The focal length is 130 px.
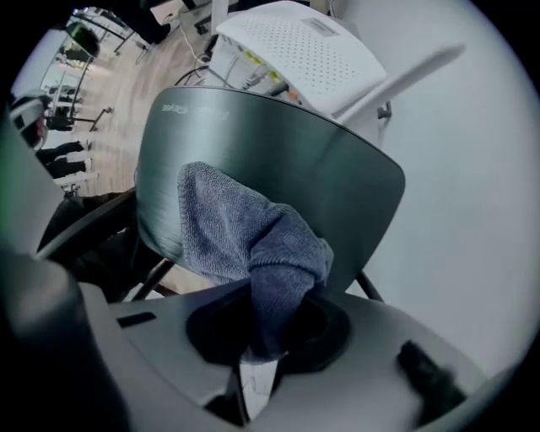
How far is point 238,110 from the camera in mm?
76

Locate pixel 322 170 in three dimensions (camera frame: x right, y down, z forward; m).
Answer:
(0.038, -0.034, 0.087)

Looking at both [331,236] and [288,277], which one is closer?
[288,277]

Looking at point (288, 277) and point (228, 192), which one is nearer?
point (288, 277)

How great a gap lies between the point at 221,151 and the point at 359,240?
13.7 centimetres

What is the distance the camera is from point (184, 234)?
11.0cm

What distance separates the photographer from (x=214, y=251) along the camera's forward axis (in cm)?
11.0

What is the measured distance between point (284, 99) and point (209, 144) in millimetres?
80

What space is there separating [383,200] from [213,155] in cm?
14.7

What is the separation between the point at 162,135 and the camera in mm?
81

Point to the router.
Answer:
[304,57]

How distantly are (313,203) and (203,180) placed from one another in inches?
3.70

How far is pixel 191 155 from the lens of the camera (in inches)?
3.39

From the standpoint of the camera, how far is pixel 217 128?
80 mm

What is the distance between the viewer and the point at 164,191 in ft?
0.310

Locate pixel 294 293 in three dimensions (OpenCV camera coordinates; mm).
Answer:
(15, 48, 71)

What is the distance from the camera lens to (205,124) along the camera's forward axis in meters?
0.079
